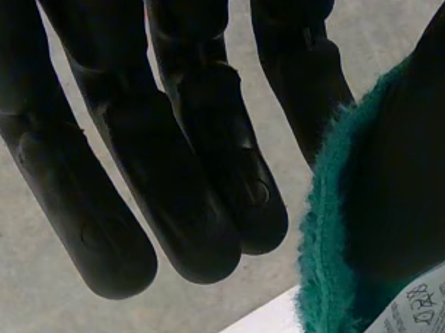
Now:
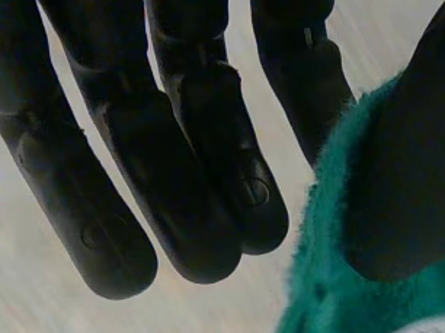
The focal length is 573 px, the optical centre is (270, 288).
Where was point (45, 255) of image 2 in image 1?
out of view
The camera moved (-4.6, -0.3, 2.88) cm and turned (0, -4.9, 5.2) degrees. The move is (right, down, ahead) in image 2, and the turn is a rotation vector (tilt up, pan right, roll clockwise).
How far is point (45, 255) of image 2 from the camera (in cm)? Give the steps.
Match in image 1: out of view, so can't triangulate
Depth by eye ≈ 60.3 cm
